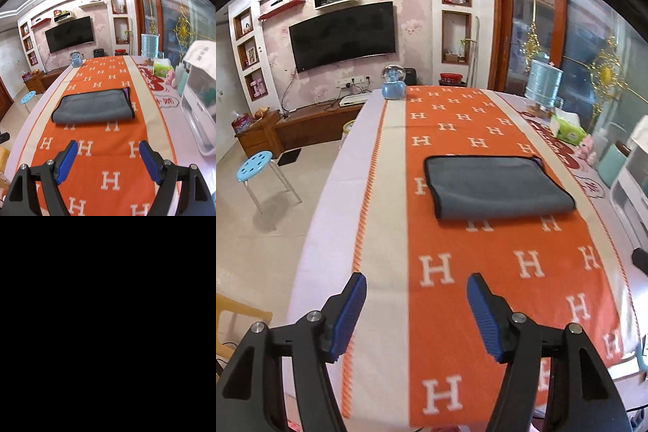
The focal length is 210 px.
Can you tell if the blue snow globe at (393, 83) is closer to the camera than the surface at (541, 175)? True or false?
false
Are the camera and the orange H-patterned cloth at (482, 266) separated by more than 600 millimetres? True or false?
false
The surface at (397, 322) or the grey towel at (495, 186): which one is nearer the camera?
the surface at (397, 322)
How far does the blue stool at (254, 165) lie from the point of view of this shot?
about 927 millimetres
Judging by depth only, is the surface at (446, 369) nearer to the viewer than the surface at (531, 335)? True or false?
false
the surface at (505, 217) vs the surface at (388, 64), which is further away
the surface at (388, 64)
what depth is the surface at (364, 123) at
about 576 millimetres
If you stretched a string from the blue snow globe at (393, 83) straight to the grey towel at (495, 186), how long would it be?
about 621 millimetres
